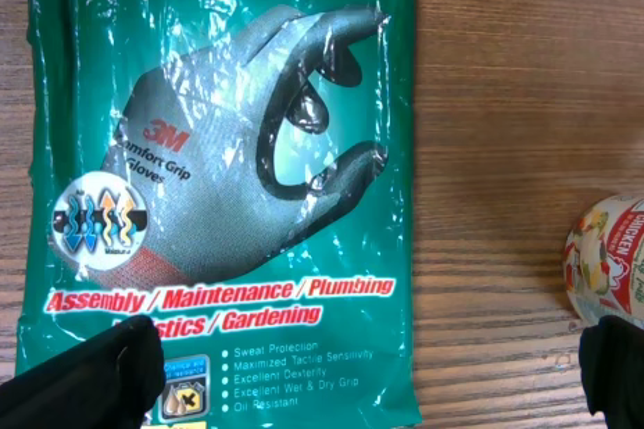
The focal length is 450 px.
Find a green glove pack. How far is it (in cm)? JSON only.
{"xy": [221, 38], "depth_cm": 15.3}
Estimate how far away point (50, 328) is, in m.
0.144
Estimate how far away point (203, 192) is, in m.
0.153
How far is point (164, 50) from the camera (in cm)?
14.9
